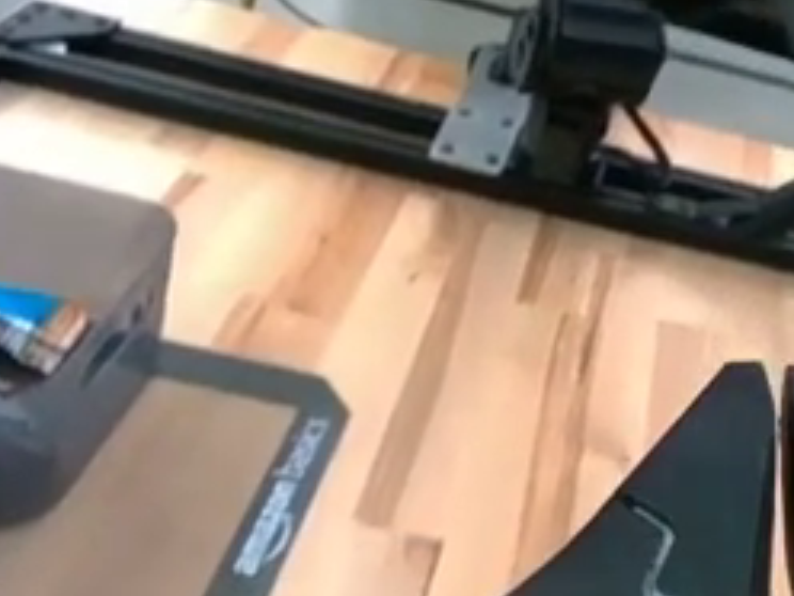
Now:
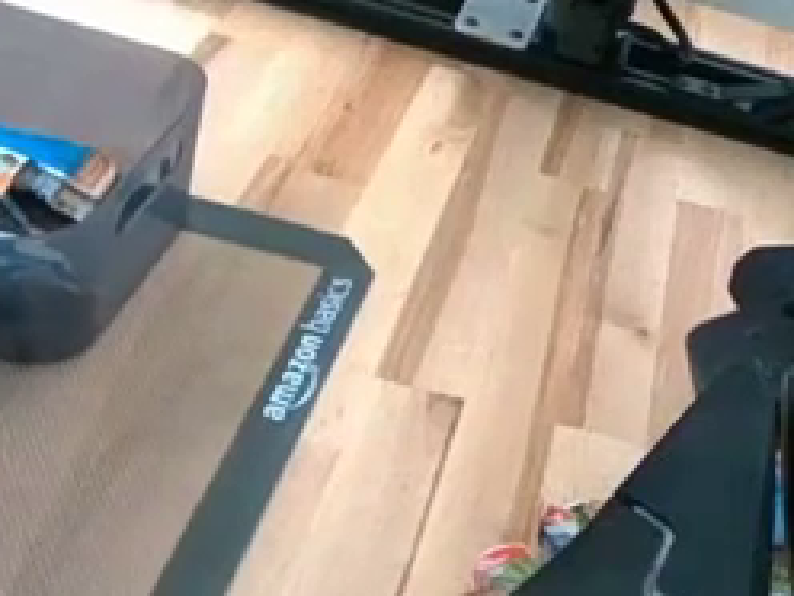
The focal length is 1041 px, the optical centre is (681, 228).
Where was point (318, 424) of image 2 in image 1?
[292, 576]
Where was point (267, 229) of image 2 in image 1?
[240, 372]
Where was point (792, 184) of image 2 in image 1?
[772, 297]
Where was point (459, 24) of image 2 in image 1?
[434, 151]
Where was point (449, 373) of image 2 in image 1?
[428, 514]
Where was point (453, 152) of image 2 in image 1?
[429, 282]
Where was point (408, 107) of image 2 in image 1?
[383, 239]
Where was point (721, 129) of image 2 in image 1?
[701, 244]
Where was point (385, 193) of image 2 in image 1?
[361, 329]
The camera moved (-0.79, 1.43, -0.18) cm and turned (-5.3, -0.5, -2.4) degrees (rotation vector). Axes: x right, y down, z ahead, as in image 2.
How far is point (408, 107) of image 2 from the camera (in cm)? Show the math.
In image 1: (383, 239)
Lens distortion: small
Without the rotation = (383, 239) rotated by (5.3, 0.5, 2.4) degrees = (393, 130)
Parallax in y = 130 - 107 = 23 px
Pixels from centre = 130 - 228 = -98 px
Depth = (focal length * move down - pixels from centre * move ahead) / parallax = (1041 * 1.43 - (-98) * (-0.18)) / 23 = (1488.63 - 17.64) / 23 = 1470.99 / 23 = 64.0 cm
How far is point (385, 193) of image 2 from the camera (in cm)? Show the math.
In image 1: (361, 329)
Lens distortion: small
Without the rotation = (361, 329) rotated by (5.3, 0.5, 2.4) degrees = (370, 219)
Parallax in y = 219 - 193 = 26 px
Pixels from centre = 219 - 228 = -9 px
Depth = (focal length * move down - pixels from centre * move ahead) / parallax = (1041 * 1.43 - (-9) * (-0.18)) / 26 = (1488.63 - 1.62) / 26 = 1487.01 / 26 = 57.2 cm
